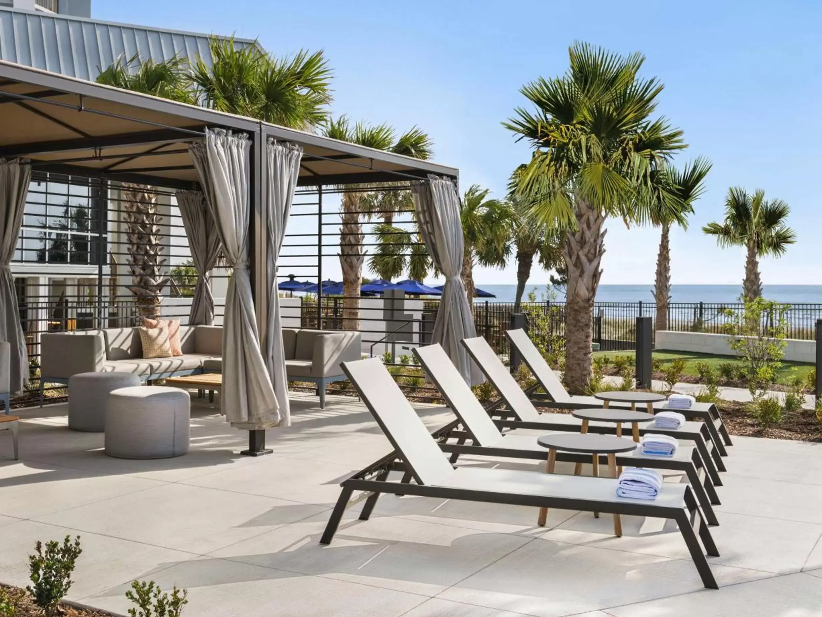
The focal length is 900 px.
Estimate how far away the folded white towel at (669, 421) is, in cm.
693.4
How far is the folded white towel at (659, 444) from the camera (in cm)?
583.2
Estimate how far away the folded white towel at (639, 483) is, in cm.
468.0
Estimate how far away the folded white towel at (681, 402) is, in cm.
790.2
